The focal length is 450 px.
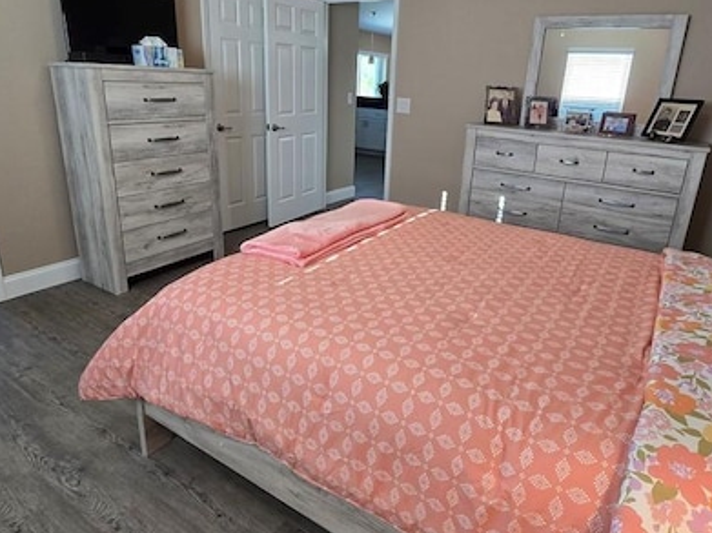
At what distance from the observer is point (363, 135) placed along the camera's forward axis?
8.02 m

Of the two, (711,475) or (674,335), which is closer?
(711,475)

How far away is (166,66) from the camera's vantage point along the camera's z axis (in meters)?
2.82

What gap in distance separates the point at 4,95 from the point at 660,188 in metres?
3.78

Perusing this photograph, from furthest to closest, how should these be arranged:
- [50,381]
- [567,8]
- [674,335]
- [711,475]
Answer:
[567,8]
[50,381]
[674,335]
[711,475]

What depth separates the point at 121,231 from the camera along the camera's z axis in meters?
2.77

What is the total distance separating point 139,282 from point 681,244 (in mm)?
3388

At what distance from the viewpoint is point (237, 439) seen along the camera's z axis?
1390mm

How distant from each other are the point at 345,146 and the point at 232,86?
1.56m

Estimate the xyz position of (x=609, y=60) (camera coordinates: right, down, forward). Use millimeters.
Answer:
(1770, -1448, 2973)

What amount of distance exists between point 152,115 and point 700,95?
11.3 ft

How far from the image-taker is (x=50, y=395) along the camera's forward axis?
2038 millimetres

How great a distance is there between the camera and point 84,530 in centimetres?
150

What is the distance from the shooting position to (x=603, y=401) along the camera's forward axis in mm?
1009

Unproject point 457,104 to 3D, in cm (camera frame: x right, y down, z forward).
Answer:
(85, -136, 362)

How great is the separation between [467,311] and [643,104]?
2572 mm

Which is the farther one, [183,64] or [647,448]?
[183,64]

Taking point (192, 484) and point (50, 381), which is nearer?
point (192, 484)

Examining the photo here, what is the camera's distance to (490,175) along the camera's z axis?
3106 millimetres

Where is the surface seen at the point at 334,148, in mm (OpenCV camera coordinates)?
(-219, -1291, 4750)

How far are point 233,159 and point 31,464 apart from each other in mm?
2658

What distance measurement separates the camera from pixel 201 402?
1397 millimetres

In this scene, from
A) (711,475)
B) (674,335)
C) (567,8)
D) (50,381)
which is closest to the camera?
(711,475)
